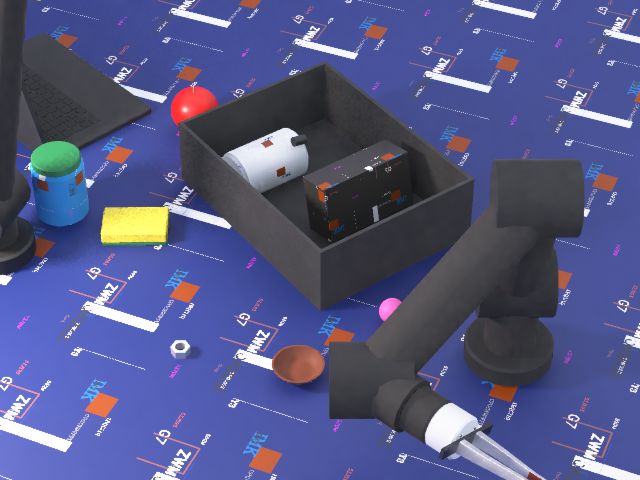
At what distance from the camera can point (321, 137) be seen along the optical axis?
284.3cm

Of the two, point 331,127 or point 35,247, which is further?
point 331,127

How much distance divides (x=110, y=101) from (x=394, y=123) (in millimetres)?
545

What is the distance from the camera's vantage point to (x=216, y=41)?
3072 mm

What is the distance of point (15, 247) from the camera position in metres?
2.578

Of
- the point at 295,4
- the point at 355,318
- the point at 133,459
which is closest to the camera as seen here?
the point at 133,459

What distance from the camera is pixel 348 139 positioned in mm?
2839

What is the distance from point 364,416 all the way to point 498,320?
32.6cm

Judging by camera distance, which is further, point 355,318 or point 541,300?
point 355,318

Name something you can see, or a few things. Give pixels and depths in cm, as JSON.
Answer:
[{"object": "laptop", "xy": [69, 98], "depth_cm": 291.4}, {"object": "jar", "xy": [269, 160], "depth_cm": 267.8}]

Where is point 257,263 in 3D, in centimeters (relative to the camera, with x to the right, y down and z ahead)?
(-10.0, 3.8, 260.1)

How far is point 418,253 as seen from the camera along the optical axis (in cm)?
258.9

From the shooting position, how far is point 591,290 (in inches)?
100.46

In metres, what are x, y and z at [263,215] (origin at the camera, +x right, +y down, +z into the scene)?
(-0.088, -0.038, 2.551)

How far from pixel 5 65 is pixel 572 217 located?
2.745 feet

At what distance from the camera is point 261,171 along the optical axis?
2671mm

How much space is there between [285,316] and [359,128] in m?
0.439

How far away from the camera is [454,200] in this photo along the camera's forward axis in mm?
2569
